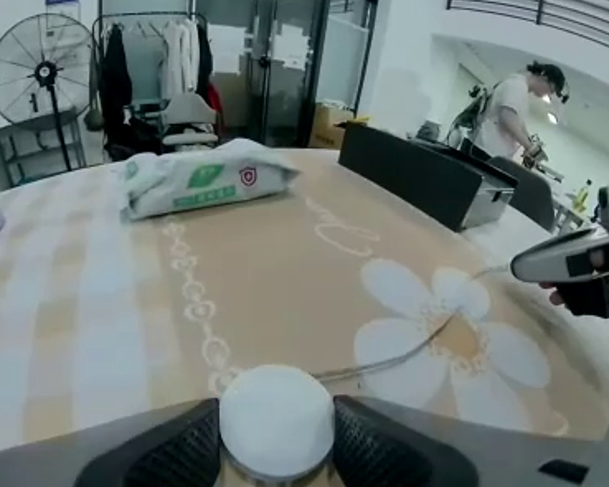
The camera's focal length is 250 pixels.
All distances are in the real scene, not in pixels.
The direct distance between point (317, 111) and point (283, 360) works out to 3.9 m.
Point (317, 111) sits 3.5 m from the camera.
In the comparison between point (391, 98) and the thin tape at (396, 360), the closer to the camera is the thin tape at (396, 360).
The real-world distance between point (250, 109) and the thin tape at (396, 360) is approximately 3.6 m.
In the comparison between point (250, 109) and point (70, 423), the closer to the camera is point (70, 423).
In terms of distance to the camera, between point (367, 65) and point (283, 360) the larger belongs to point (367, 65).
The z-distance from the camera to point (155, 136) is 2.2 m.
